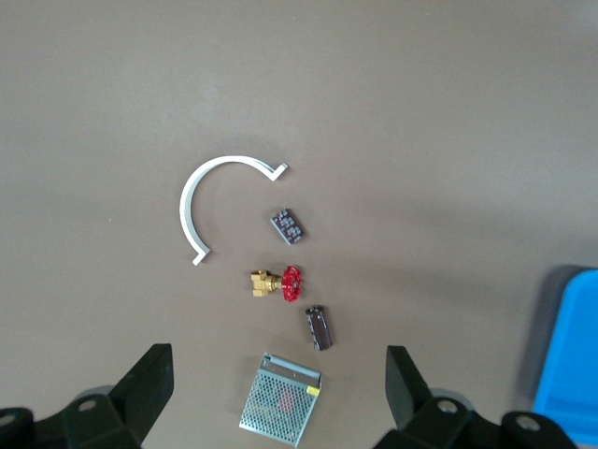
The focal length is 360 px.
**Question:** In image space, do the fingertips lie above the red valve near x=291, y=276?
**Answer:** no

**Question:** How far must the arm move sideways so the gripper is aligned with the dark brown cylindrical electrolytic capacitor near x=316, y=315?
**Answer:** 3.1 cm right

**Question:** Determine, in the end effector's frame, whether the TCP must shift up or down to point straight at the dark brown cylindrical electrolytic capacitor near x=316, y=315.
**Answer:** down

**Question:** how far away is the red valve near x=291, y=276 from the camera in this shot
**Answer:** 51.8 cm

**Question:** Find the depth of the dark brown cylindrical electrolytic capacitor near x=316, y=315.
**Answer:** 53.8 cm

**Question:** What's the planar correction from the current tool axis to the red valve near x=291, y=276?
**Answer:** 0.5 cm left, 3.7 cm down

